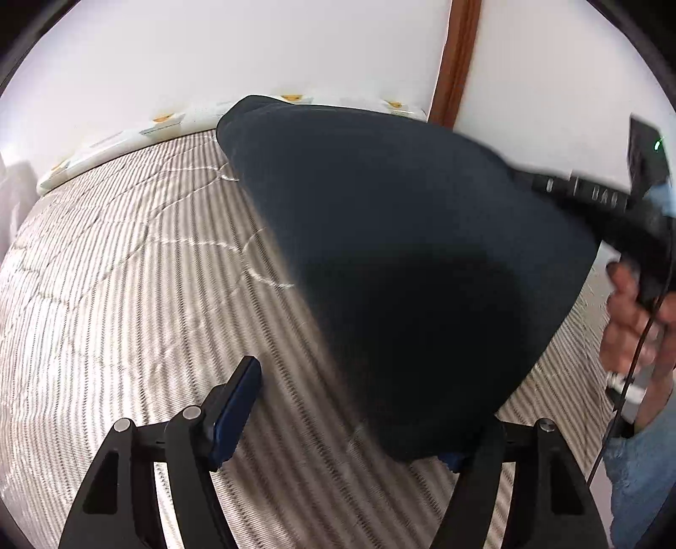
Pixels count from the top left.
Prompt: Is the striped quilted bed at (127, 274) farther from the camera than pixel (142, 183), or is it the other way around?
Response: Pixel (142, 183), it's more distant.

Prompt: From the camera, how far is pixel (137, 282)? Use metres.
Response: Pixel (137, 282) sits about 0.142m away.

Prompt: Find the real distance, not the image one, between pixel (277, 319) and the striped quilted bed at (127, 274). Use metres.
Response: approx 0.123m

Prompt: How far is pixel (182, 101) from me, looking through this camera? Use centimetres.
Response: I'd estimate 30.4cm.

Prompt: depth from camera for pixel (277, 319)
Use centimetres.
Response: Approximately 14.0cm.

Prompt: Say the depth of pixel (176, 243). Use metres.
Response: I'd estimate 0.170m.

